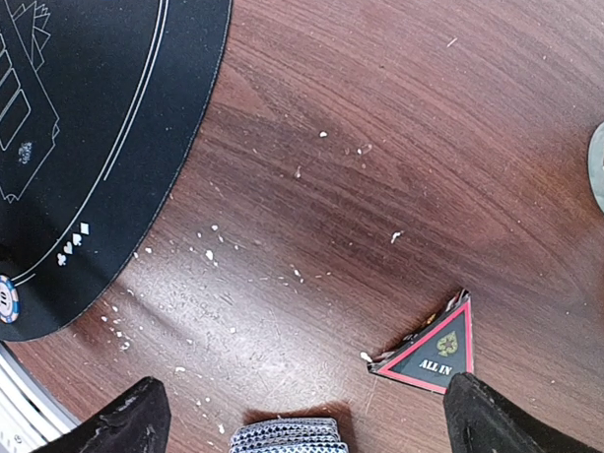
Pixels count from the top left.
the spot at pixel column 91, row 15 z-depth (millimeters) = 189
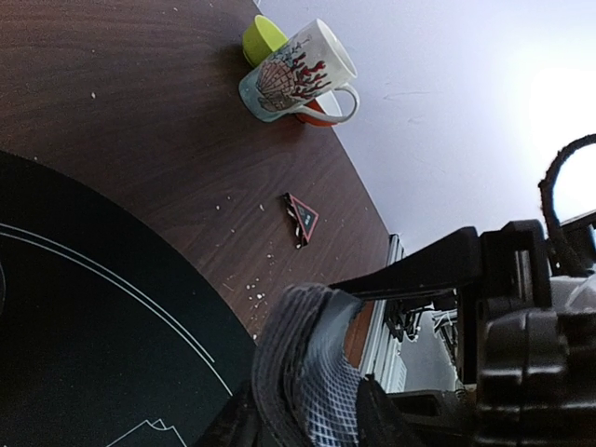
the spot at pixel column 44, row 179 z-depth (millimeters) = 146
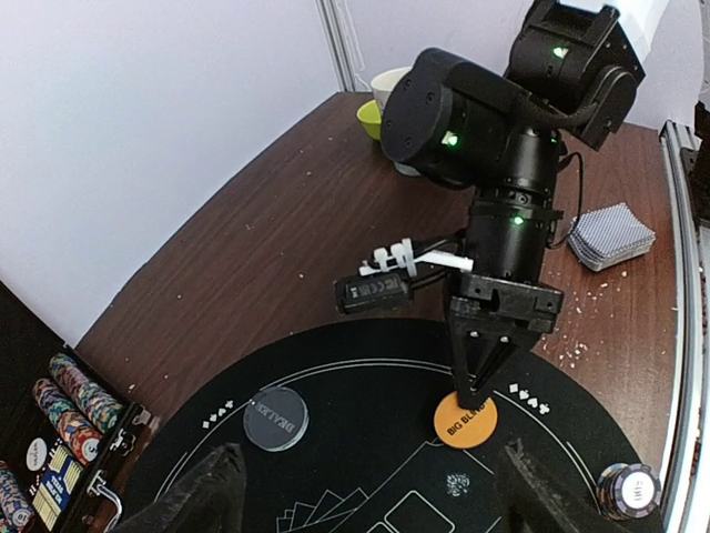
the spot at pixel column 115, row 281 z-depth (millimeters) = 498
